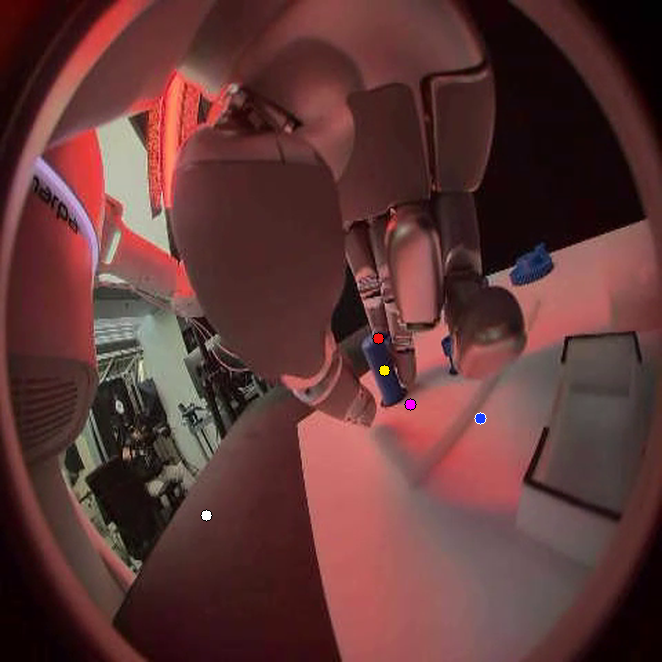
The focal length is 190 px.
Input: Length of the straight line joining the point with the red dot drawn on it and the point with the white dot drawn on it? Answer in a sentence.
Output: I'd say 209 mm.
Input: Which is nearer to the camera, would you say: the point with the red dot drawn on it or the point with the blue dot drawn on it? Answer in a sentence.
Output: That would be the point with the blue dot drawn on it.
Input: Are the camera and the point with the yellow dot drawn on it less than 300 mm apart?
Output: yes
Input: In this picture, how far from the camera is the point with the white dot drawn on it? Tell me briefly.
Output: Around 121 mm.
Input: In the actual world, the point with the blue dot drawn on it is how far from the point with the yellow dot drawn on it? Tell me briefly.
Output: Estimated: 67 mm.
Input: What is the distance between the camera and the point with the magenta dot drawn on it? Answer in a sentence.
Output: The depth is 118 mm.
